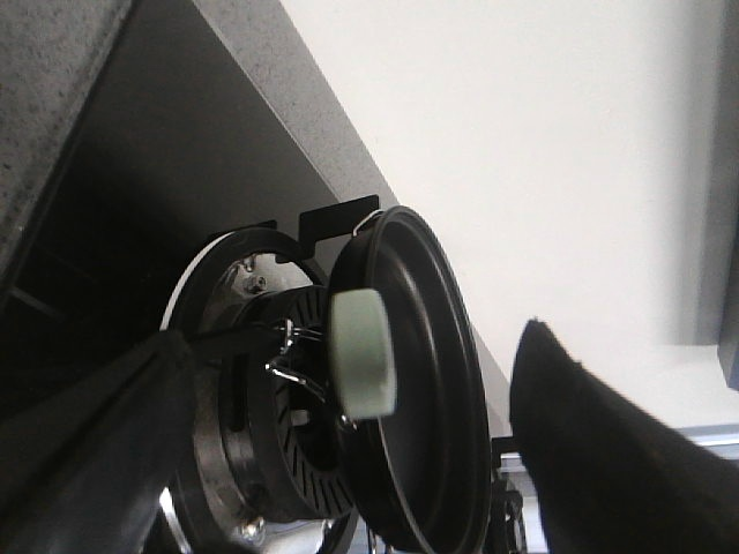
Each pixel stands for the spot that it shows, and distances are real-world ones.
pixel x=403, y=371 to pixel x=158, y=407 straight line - 23 centimetres
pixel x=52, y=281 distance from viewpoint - 19 centimetres
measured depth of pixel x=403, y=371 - 31 centimetres
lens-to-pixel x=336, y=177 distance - 44 centimetres
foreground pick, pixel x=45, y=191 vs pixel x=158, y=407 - pixel x=158, y=407
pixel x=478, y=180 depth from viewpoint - 55 centimetres
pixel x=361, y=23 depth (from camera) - 41 centimetres
